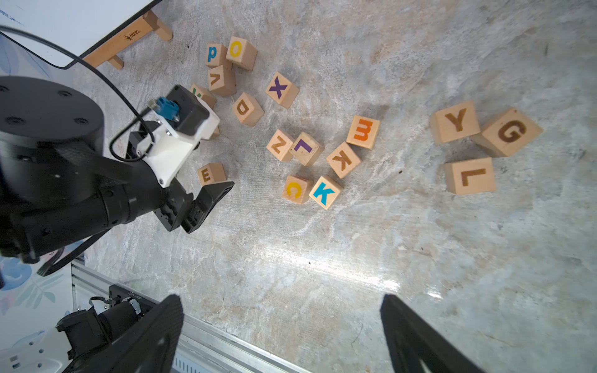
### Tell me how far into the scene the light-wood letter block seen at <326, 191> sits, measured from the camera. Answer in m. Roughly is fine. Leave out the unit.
0.26

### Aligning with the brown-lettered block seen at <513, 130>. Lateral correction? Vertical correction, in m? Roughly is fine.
0.20 to the right, then 0.05 up

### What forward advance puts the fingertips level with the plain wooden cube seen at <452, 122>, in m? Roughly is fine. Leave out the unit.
0.14

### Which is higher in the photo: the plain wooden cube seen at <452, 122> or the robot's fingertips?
the plain wooden cube seen at <452, 122>

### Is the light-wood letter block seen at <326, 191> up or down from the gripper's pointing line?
down

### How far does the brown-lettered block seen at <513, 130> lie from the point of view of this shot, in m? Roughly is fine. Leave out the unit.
0.18

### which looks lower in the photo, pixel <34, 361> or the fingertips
pixel <34, 361>

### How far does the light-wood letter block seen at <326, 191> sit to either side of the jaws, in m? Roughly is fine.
0.05 to the right

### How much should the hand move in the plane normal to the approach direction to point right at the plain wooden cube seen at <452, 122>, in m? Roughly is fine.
0.16 to the right, then 0.05 up

